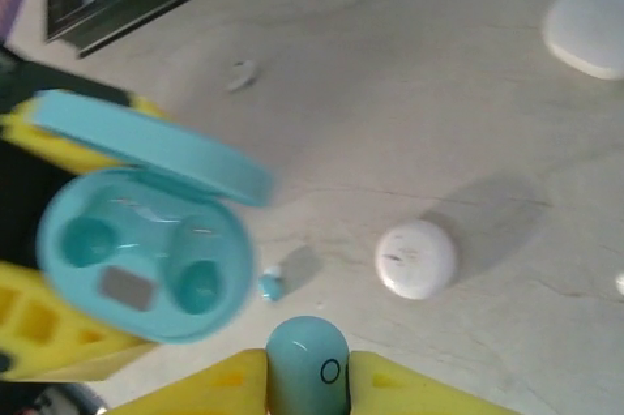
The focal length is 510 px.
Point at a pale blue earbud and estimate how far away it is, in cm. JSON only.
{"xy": [308, 372], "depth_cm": 8.4}
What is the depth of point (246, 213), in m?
0.41
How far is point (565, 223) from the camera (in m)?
0.30
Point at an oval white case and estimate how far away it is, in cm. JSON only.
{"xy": [599, 33], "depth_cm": 28.5}
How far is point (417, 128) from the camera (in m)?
0.35
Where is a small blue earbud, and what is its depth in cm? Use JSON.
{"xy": [270, 286], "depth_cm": 37.0}
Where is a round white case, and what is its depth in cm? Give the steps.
Position in the image: (415, 259)
Edge pixels: (380, 277), (452, 242)
Size in pixels = sqrt((452 - 380)**2 + (277 - 242)**2) = 80 px
True size ~ 4.9 cm
Distance from the camera = focal length * true size / size in pixels = 510 * 4.9 / 80 = 31.2 cm
